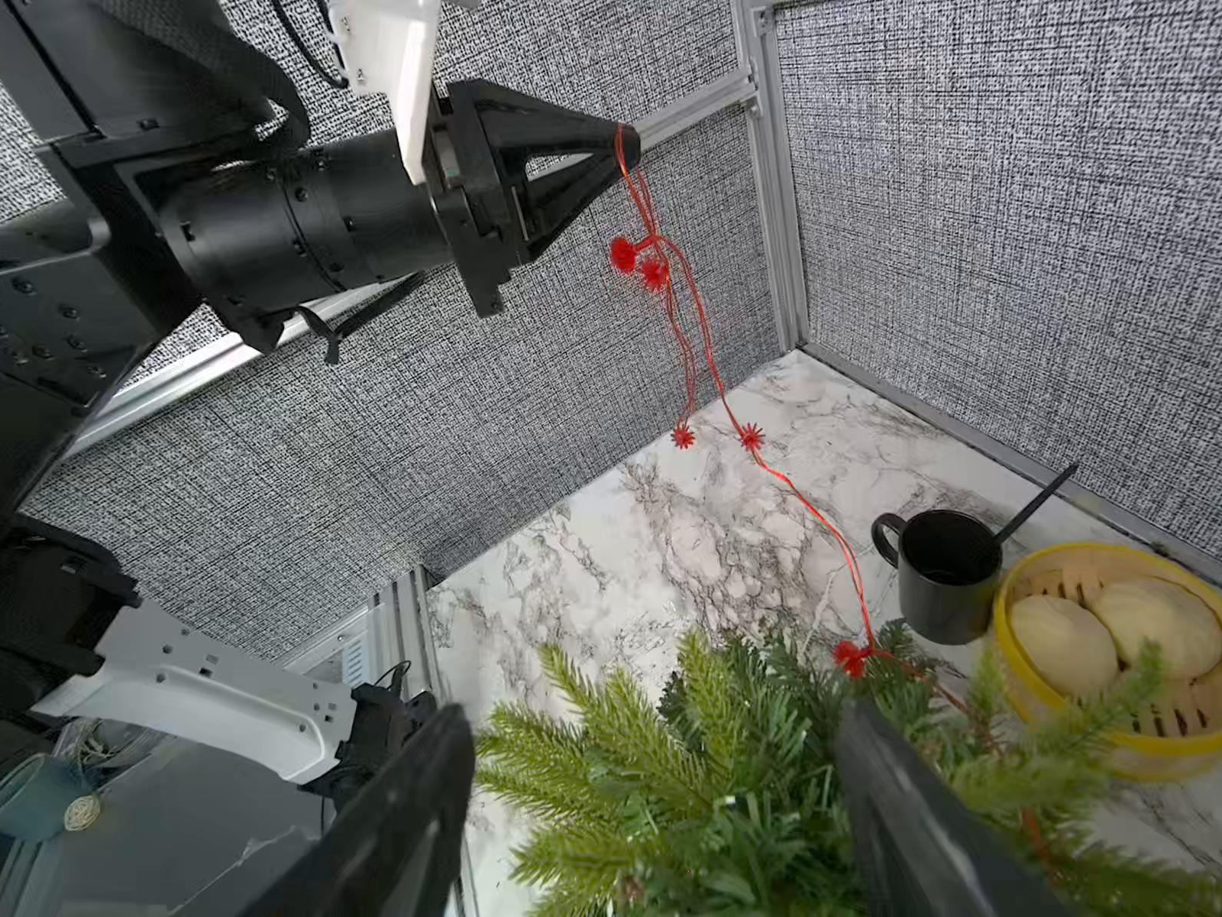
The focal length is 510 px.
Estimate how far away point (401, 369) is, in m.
0.680
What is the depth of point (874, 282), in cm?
72.8
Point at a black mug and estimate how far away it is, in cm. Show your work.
Pixel: (945, 555)
Endpoints: (937, 510), (937, 642)
Apparent size = 642 - 510 = 132 px
Actual size ≈ 12.1 cm
Distance = focal length · actual size / apparent size = 510 · 12.1 / 132 = 46.8 cm
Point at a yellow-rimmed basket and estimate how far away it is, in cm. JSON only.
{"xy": [1205, 714], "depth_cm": 38.7}
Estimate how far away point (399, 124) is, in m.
0.197
